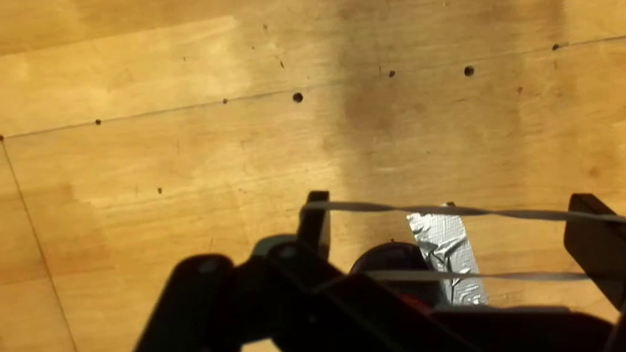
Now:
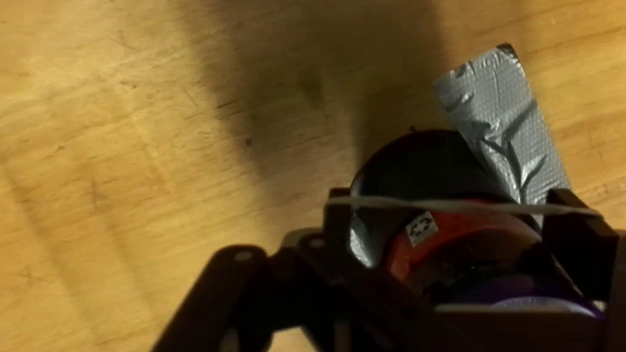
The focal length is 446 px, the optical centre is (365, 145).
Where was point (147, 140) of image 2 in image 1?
[245, 221]
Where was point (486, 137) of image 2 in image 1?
[435, 252]
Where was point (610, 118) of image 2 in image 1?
[512, 254]
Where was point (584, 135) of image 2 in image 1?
[495, 262]
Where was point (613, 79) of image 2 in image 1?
[515, 232]
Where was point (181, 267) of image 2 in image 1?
hidden
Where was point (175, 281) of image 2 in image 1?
hidden
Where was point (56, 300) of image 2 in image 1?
hidden
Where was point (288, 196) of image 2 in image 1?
hidden
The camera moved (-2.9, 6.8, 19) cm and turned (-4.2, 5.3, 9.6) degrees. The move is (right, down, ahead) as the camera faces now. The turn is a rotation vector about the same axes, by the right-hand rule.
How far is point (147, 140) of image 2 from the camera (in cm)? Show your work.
In image 1: (245, 221)
Lens distortion: small
Without the rotation = (245, 221) rotated by (4.2, -5.3, -9.6) degrees = (213, 212)
Shift in y = 212 - 140 = 72 px
Pixels from centre = 212 - 145 = 67 px
Depth = (focal length · move down - pixels from centre · move ahead) / shift = (446 · 6.8 - 67 · 19) / 72 = (3032.8 - 1273) / 72 = 1759.8 / 72 = 24.4 cm
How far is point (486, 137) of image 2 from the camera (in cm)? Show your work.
In image 1: (435, 252)
Lens distortion: small
Without the rotation = (435, 252) rotated by (4.2, -5.3, -9.6) degrees = (406, 208)
Shift in x = 406 - 486 = -80 px
Pixels from centre = 406 - 365 = 41 px
Depth = (focal length · move right - pixels from centre · move ahead) / shift = (446 · (-2.9) - 41 · 19) / (-80) = (-1293.4 - 779) / (-80) = -2072.4 / (-80) = 25.9 cm
